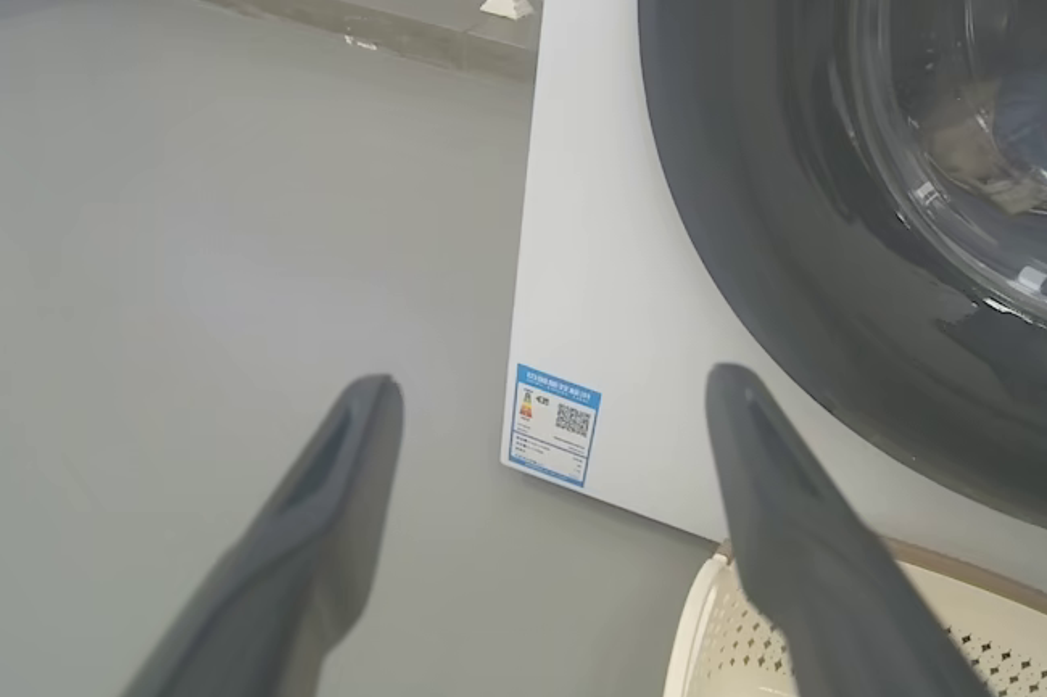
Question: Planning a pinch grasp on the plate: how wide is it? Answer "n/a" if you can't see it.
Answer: n/a

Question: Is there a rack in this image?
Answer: no

